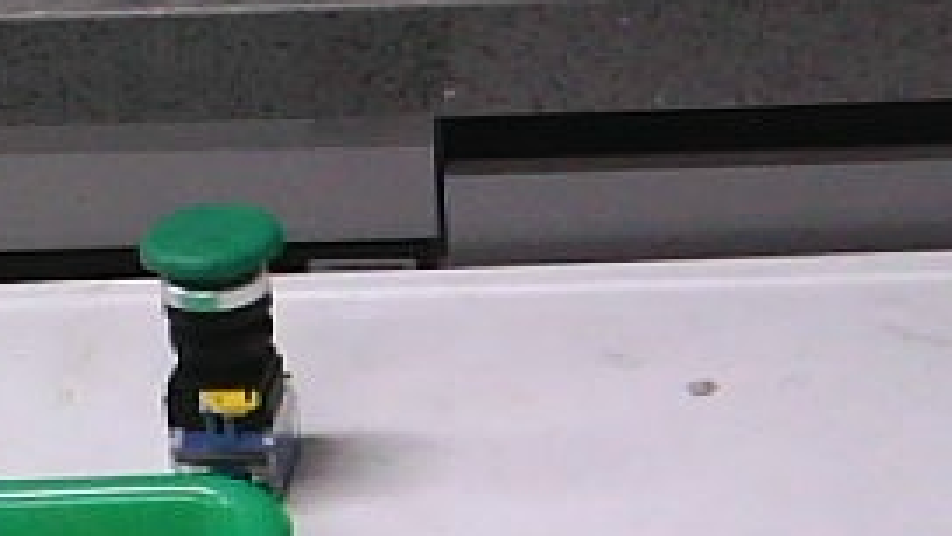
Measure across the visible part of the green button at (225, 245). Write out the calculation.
True span ~ 3.6 cm
Edge pixels: (145, 245), (281, 245)
Span in pixels = 281 - 145 = 136 px
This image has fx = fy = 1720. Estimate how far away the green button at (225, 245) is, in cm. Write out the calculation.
Distance = focal length * true span / span in pixels = 1720 * 3.6 / 136 = 45.5 cm
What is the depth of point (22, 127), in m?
0.601
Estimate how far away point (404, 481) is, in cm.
48.7
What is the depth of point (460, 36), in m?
0.560
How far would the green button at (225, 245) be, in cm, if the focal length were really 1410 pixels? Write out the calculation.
Distance = focal length * true span / span in pixels = 1410 * 3.6 / 136 = 37.3 cm
